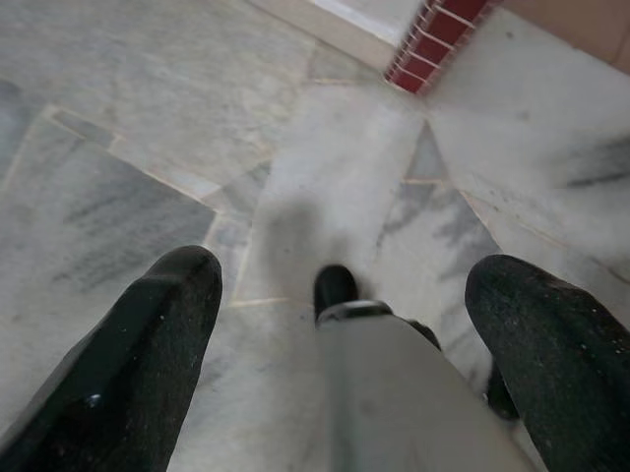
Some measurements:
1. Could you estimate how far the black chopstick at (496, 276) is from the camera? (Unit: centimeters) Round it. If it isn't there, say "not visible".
not visible
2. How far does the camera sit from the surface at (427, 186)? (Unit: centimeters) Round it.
67
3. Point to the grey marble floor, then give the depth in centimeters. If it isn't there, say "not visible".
(325, 147), 66 cm
